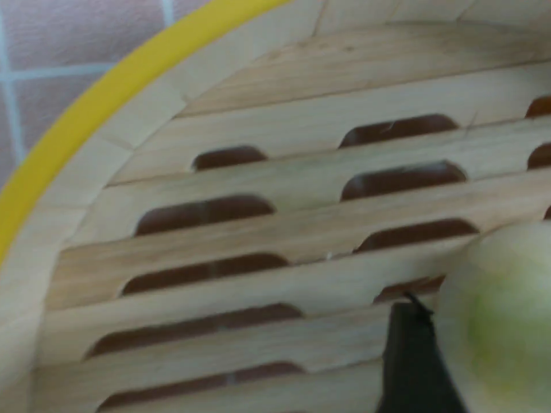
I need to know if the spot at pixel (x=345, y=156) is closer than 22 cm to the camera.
Yes

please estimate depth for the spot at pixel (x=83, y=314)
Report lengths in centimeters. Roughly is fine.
The spot at pixel (x=83, y=314) sits about 13 cm away.

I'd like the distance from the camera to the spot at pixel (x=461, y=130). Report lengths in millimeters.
Maybe 133 mm.

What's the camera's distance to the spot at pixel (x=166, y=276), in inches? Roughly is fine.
About 5 in.

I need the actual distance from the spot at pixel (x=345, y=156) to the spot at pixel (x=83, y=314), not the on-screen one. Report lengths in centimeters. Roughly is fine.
Estimated: 8 cm.

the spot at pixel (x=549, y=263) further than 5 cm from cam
Yes

